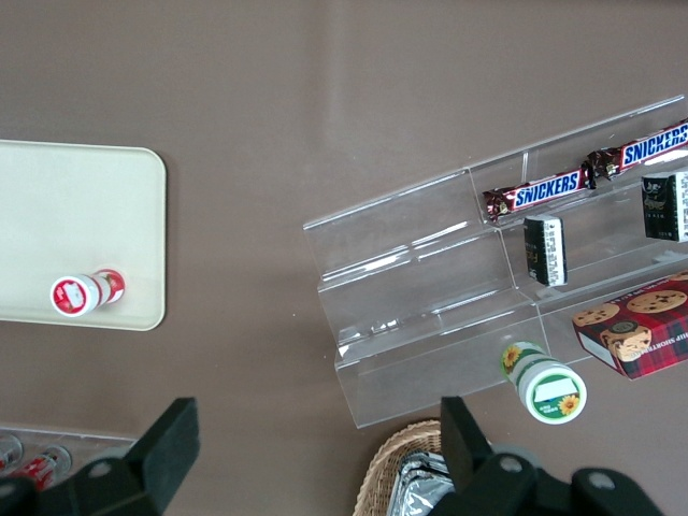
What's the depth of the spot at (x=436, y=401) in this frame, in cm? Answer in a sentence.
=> Measured from the camera, the spot at (x=436, y=401) is 54.3 centimetres away.
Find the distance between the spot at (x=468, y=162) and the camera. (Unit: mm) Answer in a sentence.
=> From where the picture was taken, the spot at (x=468, y=162) is about 569 millimetres away.
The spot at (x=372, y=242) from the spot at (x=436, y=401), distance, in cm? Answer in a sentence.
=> The vector from the spot at (x=372, y=242) to the spot at (x=436, y=401) has a length of 22.3 centimetres.
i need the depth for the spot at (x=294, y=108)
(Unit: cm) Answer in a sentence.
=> The z-distance from the camera to the spot at (x=294, y=108) is 56.9 centimetres.
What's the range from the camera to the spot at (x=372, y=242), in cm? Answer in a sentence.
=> The range from the camera to the spot at (x=372, y=242) is 58.6 centimetres.
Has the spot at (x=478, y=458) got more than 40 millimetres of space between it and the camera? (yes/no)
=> yes
